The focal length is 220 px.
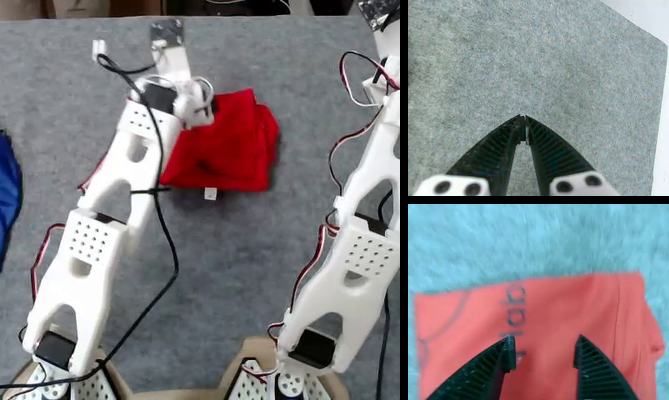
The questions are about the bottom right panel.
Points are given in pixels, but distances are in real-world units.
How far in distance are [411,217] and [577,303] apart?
5.35 inches

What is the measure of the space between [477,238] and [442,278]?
4.0 cm

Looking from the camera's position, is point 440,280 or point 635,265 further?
point 635,265

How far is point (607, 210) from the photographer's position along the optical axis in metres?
0.198

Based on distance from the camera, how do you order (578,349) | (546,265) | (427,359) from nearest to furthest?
(578,349) → (427,359) → (546,265)

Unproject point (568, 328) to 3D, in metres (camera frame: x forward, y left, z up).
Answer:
(0.161, -0.022, -0.019)

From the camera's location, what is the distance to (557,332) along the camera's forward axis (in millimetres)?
160

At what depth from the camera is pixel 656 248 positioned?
0.205 metres

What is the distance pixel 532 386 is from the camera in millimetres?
153

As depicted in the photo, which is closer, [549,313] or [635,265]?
[549,313]

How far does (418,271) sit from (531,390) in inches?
4.54

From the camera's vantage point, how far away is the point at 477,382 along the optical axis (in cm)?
9.1

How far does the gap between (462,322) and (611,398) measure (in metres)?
0.110

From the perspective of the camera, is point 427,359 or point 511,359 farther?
point 427,359

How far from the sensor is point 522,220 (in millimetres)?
177

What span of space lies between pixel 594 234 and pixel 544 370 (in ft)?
0.389

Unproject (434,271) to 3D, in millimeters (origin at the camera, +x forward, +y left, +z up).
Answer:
(157, 75, 22)

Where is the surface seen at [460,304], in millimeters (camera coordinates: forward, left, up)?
(157, 56, -2)

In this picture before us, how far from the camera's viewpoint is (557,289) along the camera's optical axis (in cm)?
16.3

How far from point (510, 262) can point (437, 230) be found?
0.057 meters

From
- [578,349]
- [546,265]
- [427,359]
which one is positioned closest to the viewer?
[578,349]

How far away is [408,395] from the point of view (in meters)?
0.145

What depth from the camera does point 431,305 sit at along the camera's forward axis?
0.154 metres
